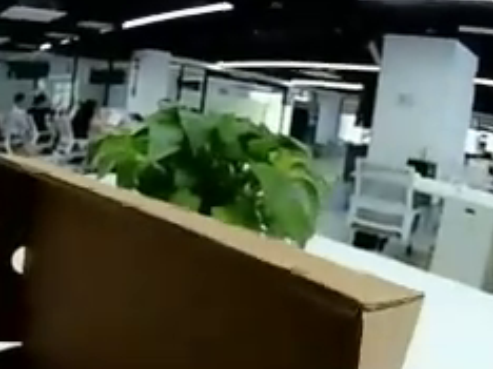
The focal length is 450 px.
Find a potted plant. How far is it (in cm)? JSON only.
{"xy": [220, 165], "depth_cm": 61.7}
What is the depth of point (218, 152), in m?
0.61
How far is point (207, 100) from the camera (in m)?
5.77
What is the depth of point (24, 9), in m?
4.58
